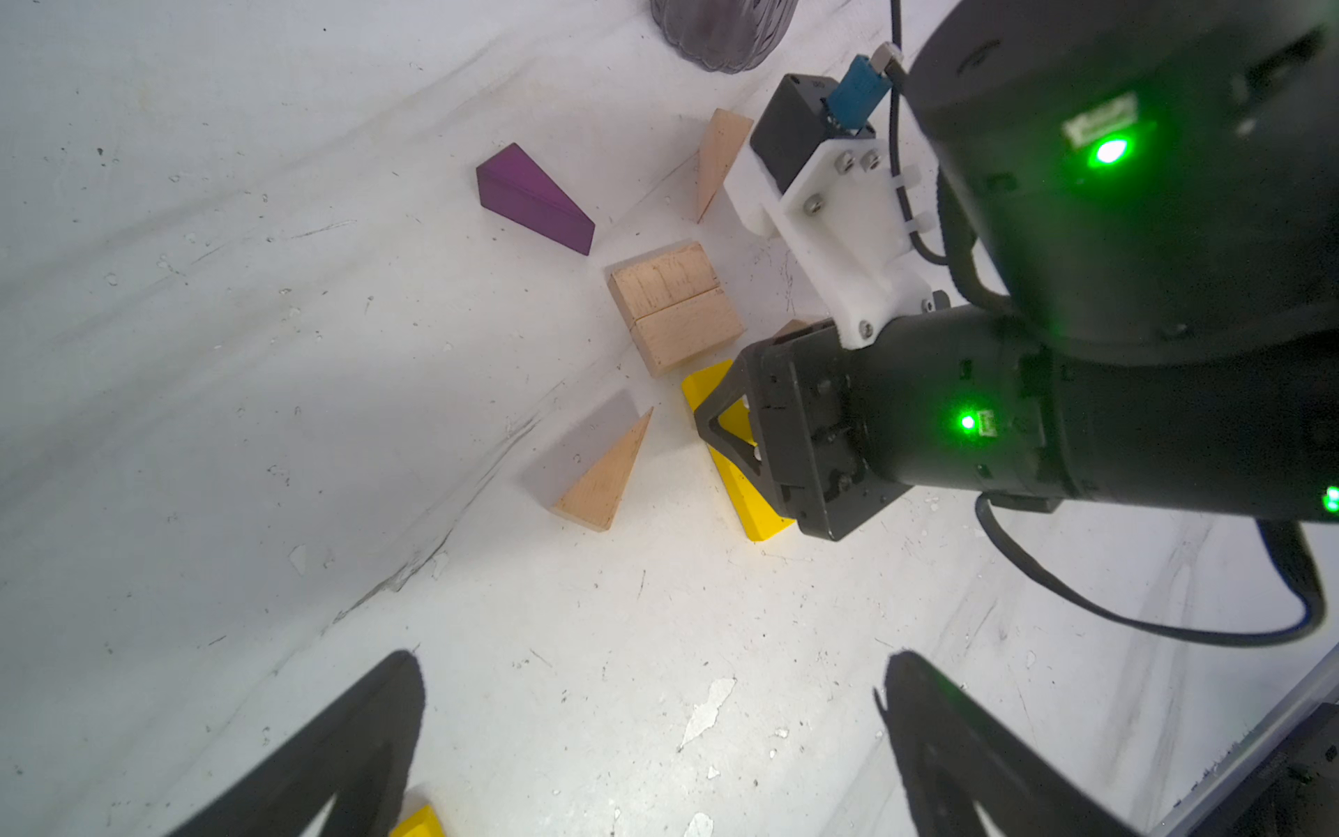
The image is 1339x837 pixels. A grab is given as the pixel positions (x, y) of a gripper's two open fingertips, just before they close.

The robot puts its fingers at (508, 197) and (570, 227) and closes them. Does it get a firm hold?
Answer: No

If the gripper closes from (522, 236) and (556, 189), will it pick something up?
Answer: Yes

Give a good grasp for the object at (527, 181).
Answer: [[519, 262], [577, 181]]

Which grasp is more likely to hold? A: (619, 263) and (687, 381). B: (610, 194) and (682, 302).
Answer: A

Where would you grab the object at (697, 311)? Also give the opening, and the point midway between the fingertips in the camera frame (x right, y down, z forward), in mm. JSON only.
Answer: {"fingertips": [[612, 337], [729, 290]], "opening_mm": 80, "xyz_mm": [8, -54, 269]}

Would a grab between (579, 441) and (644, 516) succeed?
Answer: Yes

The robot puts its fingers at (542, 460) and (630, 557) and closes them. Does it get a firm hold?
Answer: Yes

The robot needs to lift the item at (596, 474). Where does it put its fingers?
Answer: [[581, 446], [638, 512]]

